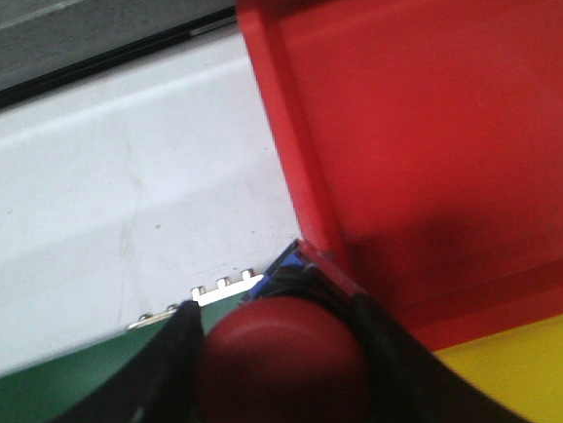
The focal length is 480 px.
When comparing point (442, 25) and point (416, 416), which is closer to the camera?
point (416, 416)

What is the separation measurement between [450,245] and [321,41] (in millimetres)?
157

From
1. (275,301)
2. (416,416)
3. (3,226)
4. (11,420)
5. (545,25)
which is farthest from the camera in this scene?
(3,226)

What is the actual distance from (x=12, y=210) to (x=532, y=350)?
1.152 feet

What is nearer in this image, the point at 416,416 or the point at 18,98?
the point at 416,416

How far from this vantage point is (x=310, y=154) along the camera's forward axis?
30.0cm

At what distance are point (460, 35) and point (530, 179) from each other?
4.02 inches

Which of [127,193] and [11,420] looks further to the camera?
[127,193]

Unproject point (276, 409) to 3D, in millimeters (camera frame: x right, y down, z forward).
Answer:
(-1, 35, 86)

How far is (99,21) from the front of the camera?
266 millimetres

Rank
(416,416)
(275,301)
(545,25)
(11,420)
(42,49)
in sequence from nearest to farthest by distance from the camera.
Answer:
(416,416)
(275,301)
(11,420)
(42,49)
(545,25)

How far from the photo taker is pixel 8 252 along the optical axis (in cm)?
33.6

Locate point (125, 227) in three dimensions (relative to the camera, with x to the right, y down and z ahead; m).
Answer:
(-0.107, 0.011, 0.328)

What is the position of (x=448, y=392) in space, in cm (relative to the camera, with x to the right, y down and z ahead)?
(2.5, 2.7, 7.4)

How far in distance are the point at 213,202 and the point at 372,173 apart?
10.7 cm

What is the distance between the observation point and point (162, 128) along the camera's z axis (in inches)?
13.11

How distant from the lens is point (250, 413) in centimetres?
8.6

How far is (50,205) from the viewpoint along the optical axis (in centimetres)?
33.7

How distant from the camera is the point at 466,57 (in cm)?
31.0

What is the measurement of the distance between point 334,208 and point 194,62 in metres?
0.143

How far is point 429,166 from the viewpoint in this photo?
0.996 feet

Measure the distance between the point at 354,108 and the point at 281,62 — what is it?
0.056 meters

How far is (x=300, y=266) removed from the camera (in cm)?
13.4
